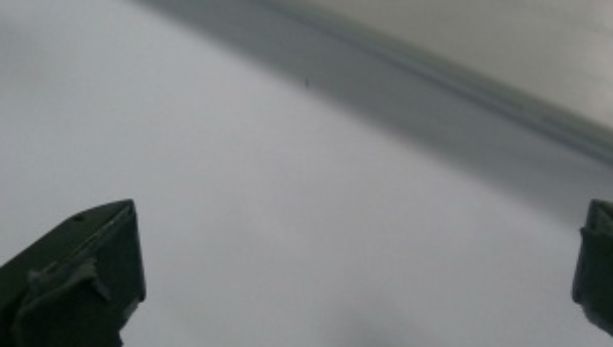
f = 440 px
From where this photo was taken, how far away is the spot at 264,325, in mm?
About 158 mm.

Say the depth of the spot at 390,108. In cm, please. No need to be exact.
Its depth is about 22 cm.

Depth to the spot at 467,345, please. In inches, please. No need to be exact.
The depth is 6 in.

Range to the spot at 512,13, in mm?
The camera is 233 mm from the spot at 512,13.

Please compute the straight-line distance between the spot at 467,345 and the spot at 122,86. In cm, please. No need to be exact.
Looks like 21 cm.

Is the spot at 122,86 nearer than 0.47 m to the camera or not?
yes

